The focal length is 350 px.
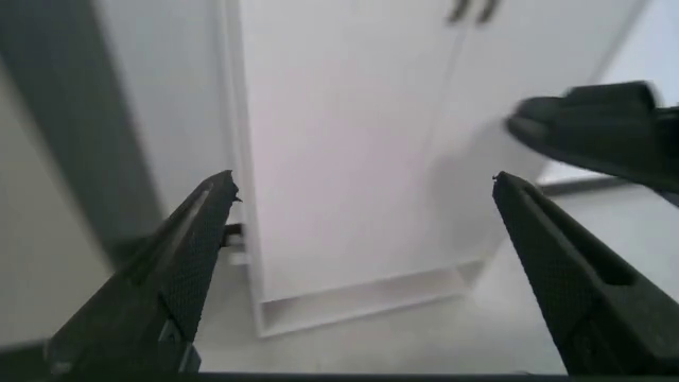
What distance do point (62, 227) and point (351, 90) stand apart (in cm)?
36.7

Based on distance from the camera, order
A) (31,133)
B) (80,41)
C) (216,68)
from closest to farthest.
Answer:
(31,133), (80,41), (216,68)

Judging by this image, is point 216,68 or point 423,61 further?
point 216,68

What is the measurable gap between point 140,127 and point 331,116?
0.41 m

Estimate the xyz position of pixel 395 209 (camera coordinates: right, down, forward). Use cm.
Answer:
(8.8, 2.2, 54.0)

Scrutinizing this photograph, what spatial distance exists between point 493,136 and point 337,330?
18.99 inches

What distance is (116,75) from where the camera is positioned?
0.53 m

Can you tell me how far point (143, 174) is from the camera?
24.27 inches

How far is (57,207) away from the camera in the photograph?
1.245 feet

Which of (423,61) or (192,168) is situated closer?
(423,61)

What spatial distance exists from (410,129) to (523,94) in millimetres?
159

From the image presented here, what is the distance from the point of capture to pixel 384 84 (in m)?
0.39

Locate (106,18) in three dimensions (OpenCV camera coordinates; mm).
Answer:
(-332, -253, 494)

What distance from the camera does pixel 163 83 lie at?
57.2 cm

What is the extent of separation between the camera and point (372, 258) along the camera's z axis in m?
0.61

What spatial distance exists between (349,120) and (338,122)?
1.3cm

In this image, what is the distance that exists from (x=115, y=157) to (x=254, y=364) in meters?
0.44

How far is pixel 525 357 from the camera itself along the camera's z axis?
27.97 inches

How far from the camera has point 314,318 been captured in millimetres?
711

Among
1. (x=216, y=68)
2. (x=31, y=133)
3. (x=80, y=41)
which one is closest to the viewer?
(x=31, y=133)

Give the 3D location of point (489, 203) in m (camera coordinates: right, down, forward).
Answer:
(0.262, 0.014, 0.601)

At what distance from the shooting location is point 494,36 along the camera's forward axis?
381 mm
